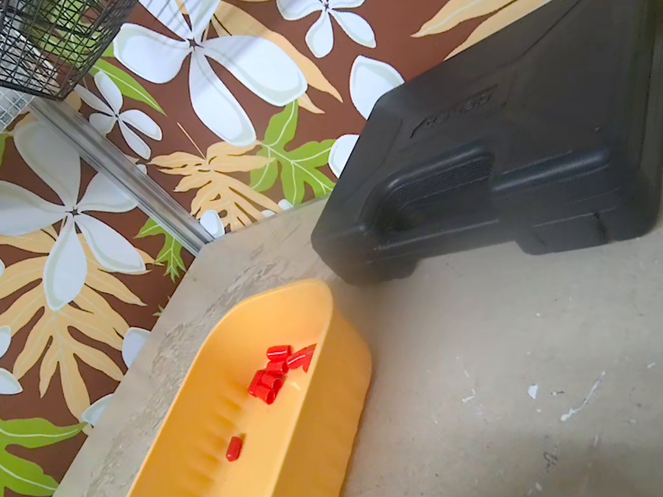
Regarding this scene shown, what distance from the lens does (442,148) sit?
339 mm

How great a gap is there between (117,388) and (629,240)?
0.659 meters

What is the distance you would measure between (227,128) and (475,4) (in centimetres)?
34.0

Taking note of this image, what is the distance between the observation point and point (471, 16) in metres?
0.416

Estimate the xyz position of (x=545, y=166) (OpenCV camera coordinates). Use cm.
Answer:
(11.2, -3.9, 26.4)

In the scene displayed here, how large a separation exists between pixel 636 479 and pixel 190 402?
0.308m

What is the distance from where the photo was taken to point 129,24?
55.9cm

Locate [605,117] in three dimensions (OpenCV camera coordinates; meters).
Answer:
(0.137, -0.060, 0.255)

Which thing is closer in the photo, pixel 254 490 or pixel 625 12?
pixel 625 12

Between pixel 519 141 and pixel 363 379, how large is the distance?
0.169 meters

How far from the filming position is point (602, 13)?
1.037 feet

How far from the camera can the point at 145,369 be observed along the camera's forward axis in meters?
0.650

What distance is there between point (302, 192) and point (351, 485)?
438 mm

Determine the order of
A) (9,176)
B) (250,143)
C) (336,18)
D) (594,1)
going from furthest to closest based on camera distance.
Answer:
(9,176) > (250,143) > (336,18) > (594,1)

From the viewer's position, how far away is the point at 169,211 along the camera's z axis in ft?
2.700

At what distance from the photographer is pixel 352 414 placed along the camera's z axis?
307 mm

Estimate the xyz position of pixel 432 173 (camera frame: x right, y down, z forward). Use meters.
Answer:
(0.069, -0.048, 0.340)

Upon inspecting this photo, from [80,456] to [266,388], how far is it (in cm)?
40.2

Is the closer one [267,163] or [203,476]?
[203,476]

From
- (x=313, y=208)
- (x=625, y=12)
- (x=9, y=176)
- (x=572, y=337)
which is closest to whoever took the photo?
(x=572, y=337)

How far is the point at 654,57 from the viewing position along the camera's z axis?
294mm

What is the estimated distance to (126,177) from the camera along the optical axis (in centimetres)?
78.2

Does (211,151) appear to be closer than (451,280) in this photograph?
No
